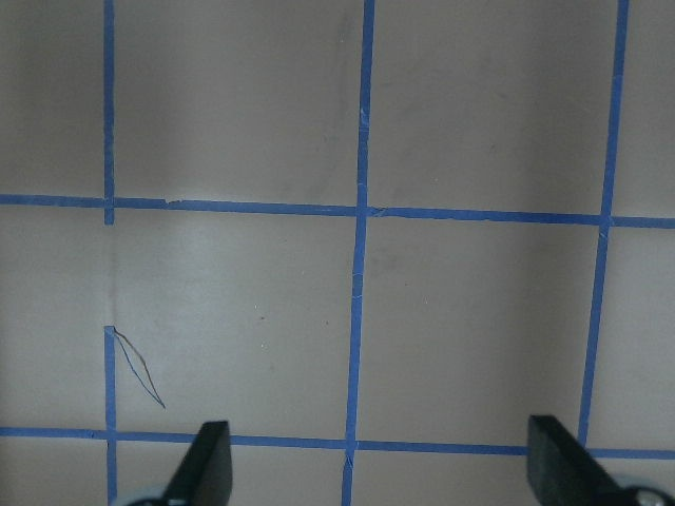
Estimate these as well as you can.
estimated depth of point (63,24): 0.458 m
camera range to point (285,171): 0.475 m
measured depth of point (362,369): 0.498 m
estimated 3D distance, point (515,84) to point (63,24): 0.430 m
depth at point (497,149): 0.473 m
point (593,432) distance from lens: 0.507 m
